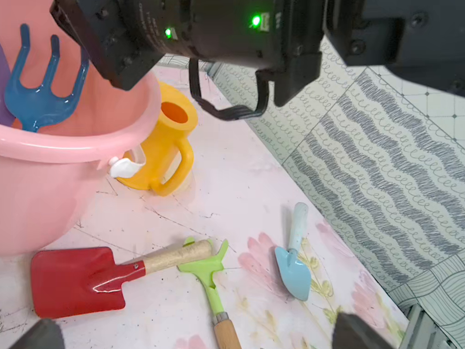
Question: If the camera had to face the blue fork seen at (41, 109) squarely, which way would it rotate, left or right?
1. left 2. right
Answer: 1.

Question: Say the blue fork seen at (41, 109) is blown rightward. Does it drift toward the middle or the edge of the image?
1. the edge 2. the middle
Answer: 2.

